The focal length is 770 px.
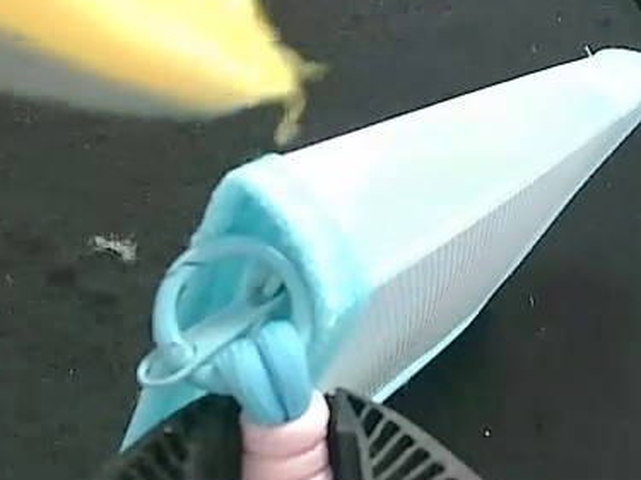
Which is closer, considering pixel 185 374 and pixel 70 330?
pixel 185 374

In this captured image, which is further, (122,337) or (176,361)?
(122,337)

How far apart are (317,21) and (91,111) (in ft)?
0.380

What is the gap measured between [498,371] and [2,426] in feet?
0.586

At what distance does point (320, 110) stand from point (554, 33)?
0.149 meters

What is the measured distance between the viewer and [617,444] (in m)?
0.301

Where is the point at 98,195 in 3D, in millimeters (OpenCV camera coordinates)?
(-80, -16, 285)

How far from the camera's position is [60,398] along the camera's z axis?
0.248m

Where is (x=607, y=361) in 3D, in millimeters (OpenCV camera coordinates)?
(122, 51, 319)

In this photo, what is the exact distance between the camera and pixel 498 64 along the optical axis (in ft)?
1.252

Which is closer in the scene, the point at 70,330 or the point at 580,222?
the point at 70,330

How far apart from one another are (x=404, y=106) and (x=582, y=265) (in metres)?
0.107

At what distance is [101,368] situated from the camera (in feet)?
0.840

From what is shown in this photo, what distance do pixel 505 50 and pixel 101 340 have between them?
0.245 meters

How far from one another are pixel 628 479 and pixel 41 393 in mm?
220

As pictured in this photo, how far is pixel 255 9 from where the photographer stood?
0.350 meters

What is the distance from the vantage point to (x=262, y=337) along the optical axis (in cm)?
11.7

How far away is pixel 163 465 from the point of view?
0.349 ft

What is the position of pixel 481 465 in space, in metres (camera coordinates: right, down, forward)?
(0.059, 0.083, 0.278)

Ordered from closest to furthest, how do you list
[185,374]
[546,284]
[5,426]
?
[185,374]
[5,426]
[546,284]

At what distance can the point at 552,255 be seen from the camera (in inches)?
13.27

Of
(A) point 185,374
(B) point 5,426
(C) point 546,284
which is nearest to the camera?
(A) point 185,374

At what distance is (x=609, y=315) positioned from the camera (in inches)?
13.04
